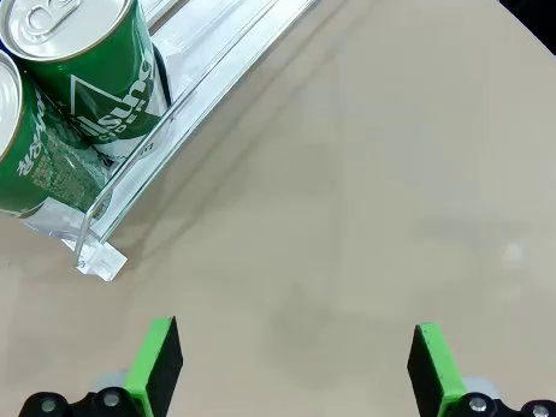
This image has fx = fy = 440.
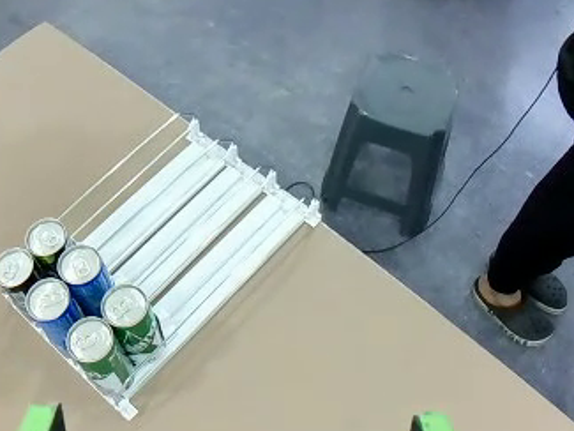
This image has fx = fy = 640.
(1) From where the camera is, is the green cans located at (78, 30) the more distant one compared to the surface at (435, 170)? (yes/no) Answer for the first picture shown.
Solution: No.
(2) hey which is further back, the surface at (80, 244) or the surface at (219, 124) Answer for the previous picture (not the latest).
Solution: surface at (219, 124)
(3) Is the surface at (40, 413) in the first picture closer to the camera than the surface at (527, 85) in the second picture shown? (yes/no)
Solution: Yes.
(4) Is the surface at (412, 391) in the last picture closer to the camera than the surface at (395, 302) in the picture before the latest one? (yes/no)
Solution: No.
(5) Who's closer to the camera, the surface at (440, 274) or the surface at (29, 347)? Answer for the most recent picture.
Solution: surface at (29, 347)
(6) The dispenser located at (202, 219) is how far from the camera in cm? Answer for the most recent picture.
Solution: 87.8
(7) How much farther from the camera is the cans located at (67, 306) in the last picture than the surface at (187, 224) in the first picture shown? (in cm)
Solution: 40.8
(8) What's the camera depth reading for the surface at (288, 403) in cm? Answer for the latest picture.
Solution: 74.9
